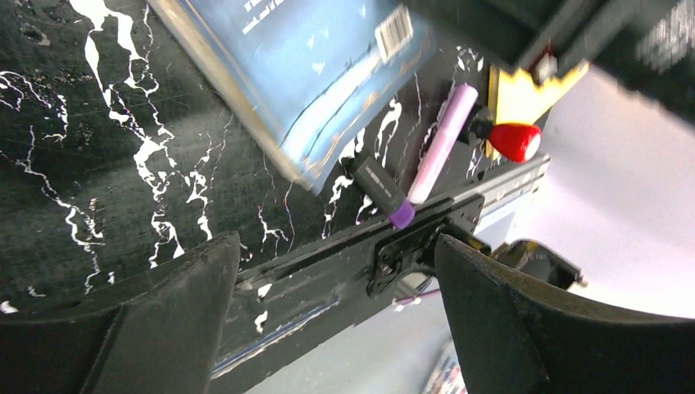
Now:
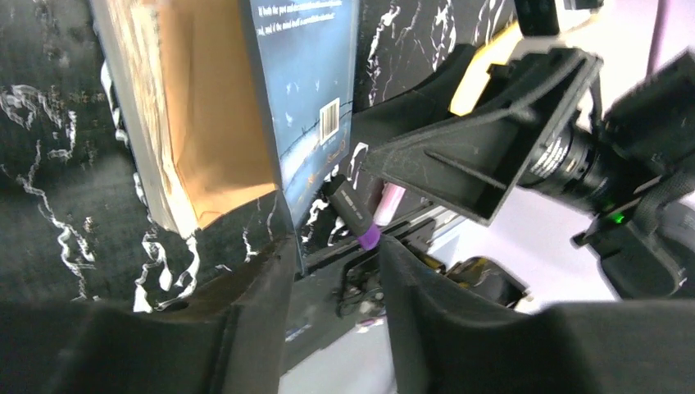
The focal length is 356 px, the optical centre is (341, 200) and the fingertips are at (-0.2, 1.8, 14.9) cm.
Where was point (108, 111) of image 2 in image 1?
[98, 92]
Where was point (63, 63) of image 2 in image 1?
[44, 46]
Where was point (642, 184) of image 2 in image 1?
out of view
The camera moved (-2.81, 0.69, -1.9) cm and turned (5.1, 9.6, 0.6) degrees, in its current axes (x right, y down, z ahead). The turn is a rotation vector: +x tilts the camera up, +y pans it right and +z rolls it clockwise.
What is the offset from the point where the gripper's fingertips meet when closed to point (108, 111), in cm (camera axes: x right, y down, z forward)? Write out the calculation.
Match in image 1: (98, 92)
Lens distortion: small
Without the rotation = (98, 92) rotated by (-5.1, -9.6, -0.6) degrees = (5, 116)
Disparity in x = 5 − 108 = -103 px
Pixels from centre = 5 − 341 = -336 px
Depth = (focal length × move right − pixels from centre × move ahead) ÷ disparity = (356 × (-2.81) − (-336) × (-1.9)) ÷ (-103) = (-1000.36 − 638.4) ÷ (-103) = -1638.76 ÷ (-103) = 15.9 cm
Right of the camera = (x − centre x) × depth ÷ focal length = (108 − 341) × 15.9 ÷ 356 = -10.4 cm
Down from the camera = (y − centre y) × depth ÷ focal length = (111 − 200) × 15.9 ÷ 356 = -4.0 cm
From the fingertips = (right, down, depth) − fingertips = (-10.4, -4.0, 15.9) − (-0.2, 1.8, 14.9) = (-10.2, -5.8, 1.0) cm
Would closing now pinch that exact spot? no
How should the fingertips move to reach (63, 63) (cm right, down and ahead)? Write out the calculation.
Match in image 1: (44, 46)
Lens distortion: small
Without the rotation = (44, 46) rotated by (-5.1, -9.6, -0.6) degrees = (-62, 63)
Disparity in x = -62 − 63 = -125 px
Pixels from centre = -62 − 341 = -403 px
Depth = (focal length × move right − pixels from centre × move ahead) ÷ disparity = (356 × (-2.81) − (-403) × (-1.9)) ÷ (-125) = (-1000.36 − 765.7) ÷ (-125) = -1766.06 ÷ (-125) = 14.1 cm
Right of the camera ≈ -11.2 cm
Down from the camera ≈ -5.5 cm
From the fingertips = (right, down, depth) − fingertips = (-11.2, -5.5, 14.1) − (-0.2, 1.8, 14.9) = (-11.0, -7.3, -0.8) cm
Would closing now pinch that exact spot? no
